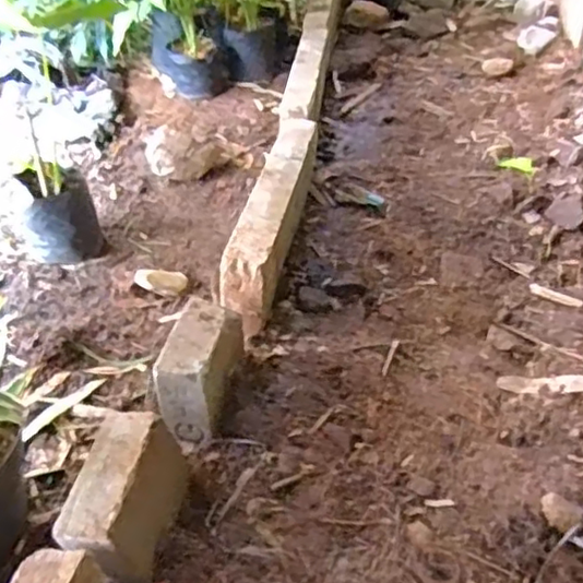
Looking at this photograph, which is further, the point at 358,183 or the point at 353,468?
the point at 358,183

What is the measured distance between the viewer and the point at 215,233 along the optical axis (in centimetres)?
144.9

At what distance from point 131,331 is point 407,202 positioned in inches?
25.10

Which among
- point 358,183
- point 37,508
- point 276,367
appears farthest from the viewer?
point 358,183

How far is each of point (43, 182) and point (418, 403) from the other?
31.78 inches

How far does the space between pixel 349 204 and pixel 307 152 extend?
152 millimetres

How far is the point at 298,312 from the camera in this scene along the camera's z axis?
121.4 centimetres

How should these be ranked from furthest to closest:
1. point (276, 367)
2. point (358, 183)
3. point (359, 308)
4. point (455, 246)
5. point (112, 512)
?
point (358, 183), point (455, 246), point (359, 308), point (276, 367), point (112, 512)

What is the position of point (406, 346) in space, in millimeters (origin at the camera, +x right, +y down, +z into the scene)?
(191, 92, 1156)

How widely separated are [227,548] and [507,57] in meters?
1.636

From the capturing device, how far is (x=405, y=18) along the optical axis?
2244mm

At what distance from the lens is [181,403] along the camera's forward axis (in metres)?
0.947

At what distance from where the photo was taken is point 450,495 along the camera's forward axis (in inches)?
36.04

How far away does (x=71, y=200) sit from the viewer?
1.307m

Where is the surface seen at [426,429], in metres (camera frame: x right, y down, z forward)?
(0.195, 0.200, 1.011)

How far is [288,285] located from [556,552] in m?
0.628

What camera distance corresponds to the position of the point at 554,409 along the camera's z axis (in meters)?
1.016

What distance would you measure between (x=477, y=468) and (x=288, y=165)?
68.2 cm

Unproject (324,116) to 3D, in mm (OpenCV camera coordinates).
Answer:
(88, -464, 1834)

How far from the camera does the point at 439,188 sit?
1.500 meters

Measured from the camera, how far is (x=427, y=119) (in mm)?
1747

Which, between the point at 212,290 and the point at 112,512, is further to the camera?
the point at 212,290

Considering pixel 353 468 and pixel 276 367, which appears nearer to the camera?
pixel 353 468
